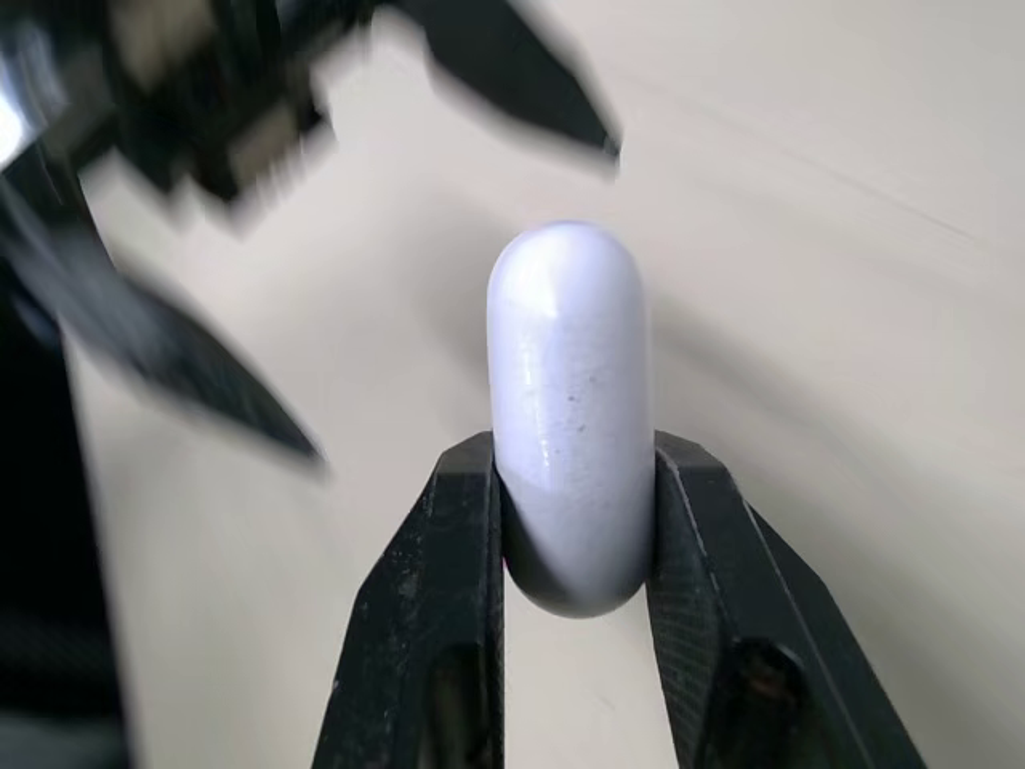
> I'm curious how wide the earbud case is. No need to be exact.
approx. 2 centimeters
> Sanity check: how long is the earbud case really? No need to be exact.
approx. 5 centimeters
